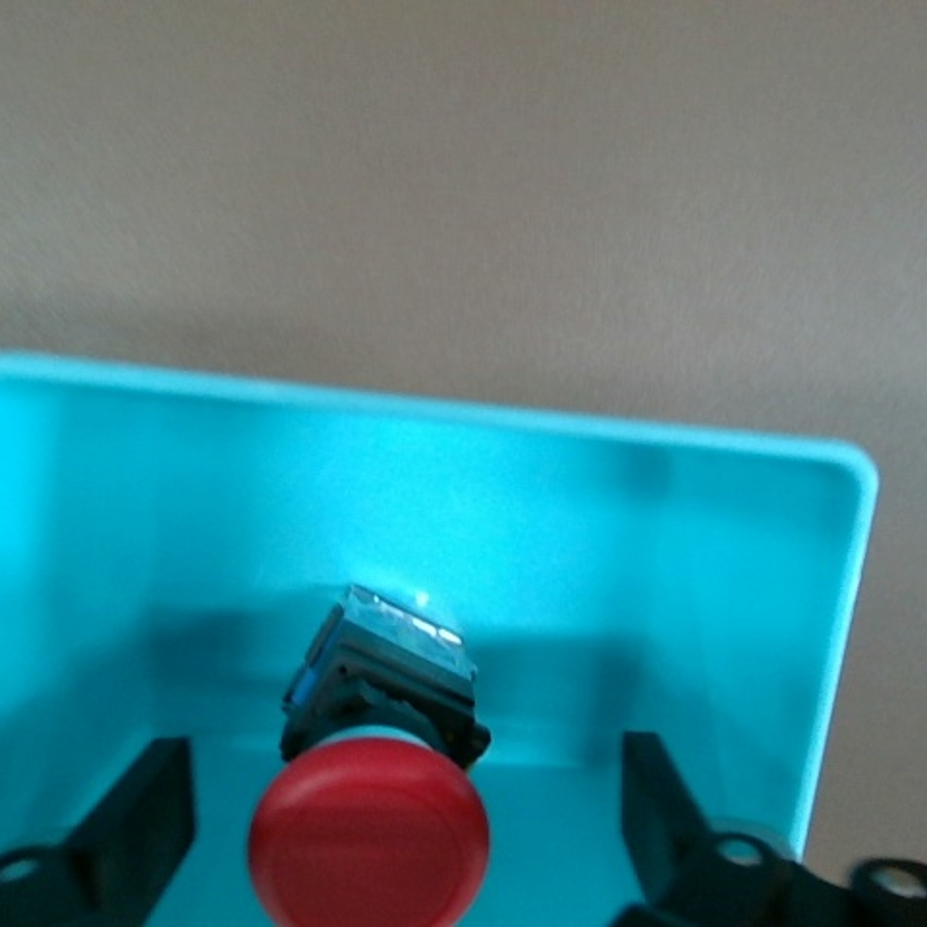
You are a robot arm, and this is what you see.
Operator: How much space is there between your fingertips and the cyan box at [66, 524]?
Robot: 8.6 cm.
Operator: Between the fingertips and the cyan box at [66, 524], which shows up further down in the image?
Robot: The fingertips.
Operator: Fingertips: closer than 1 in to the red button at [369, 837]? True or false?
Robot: False.
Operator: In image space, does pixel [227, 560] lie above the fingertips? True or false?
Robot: True.
